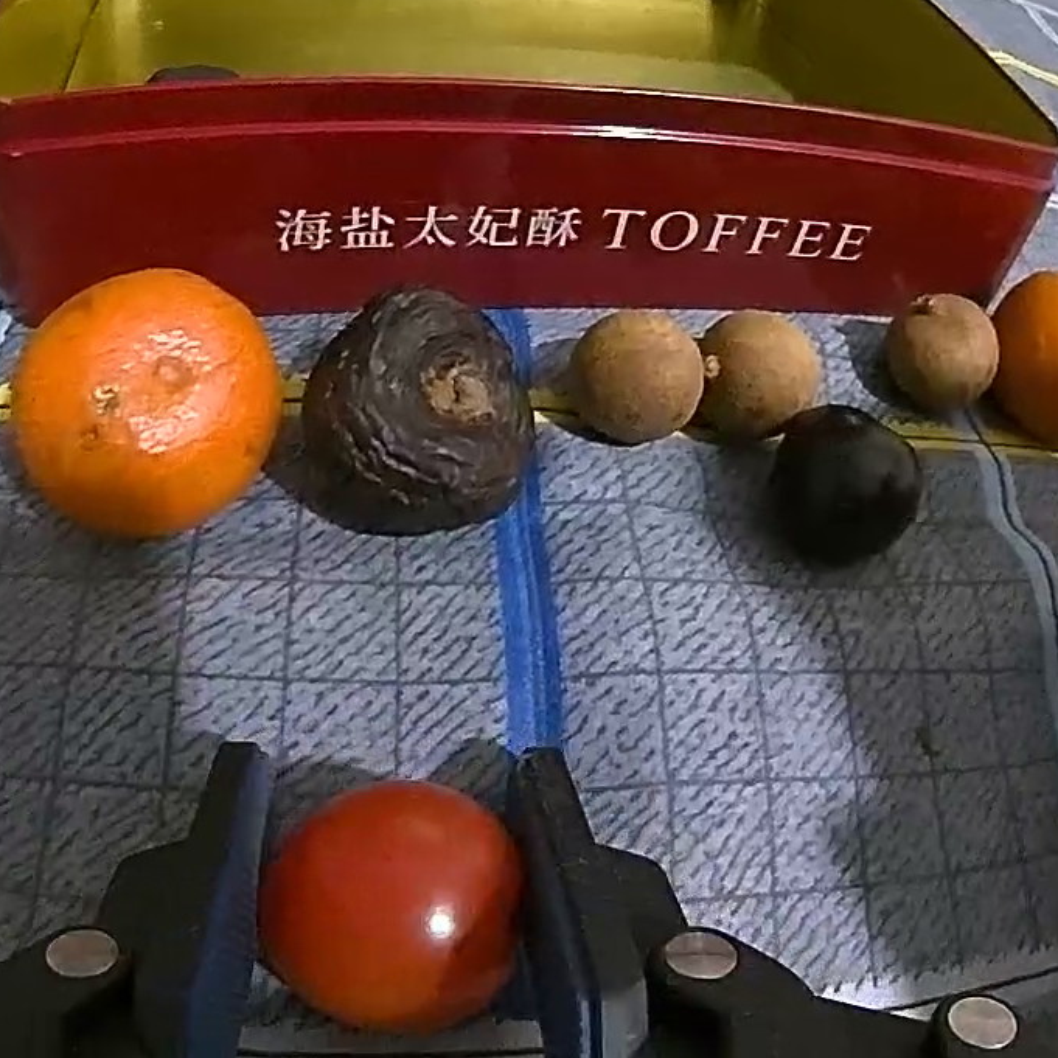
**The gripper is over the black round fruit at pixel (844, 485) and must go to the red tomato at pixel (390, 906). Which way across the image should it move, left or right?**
left

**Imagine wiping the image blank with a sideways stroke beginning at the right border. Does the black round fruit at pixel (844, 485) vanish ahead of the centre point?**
yes

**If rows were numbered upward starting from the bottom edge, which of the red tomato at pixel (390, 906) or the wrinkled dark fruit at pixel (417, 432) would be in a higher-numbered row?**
the wrinkled dark fruit

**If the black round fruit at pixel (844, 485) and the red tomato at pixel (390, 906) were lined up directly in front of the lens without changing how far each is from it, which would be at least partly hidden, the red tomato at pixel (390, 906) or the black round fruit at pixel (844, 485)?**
the black round fruit

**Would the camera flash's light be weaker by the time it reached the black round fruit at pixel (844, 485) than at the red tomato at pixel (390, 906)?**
yes

